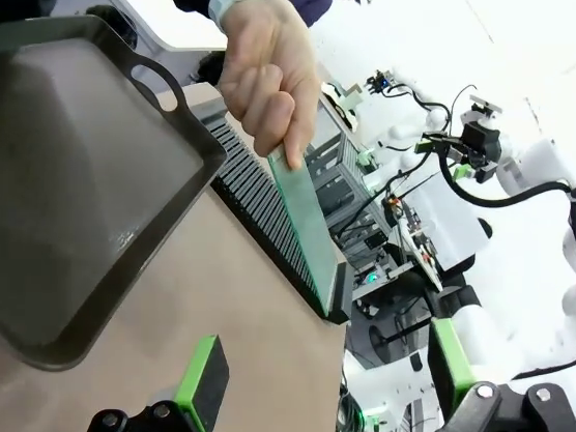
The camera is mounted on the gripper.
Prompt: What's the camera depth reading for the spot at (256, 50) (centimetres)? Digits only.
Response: 28.2

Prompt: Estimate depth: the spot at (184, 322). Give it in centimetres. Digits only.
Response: 41.8

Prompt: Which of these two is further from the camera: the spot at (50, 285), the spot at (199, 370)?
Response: spot at (50, 285)

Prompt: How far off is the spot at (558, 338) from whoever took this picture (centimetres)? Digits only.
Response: 69.1

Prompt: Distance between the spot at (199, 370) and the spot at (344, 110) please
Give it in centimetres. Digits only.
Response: 228.4

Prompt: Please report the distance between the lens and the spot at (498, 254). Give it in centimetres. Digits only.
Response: 366.1

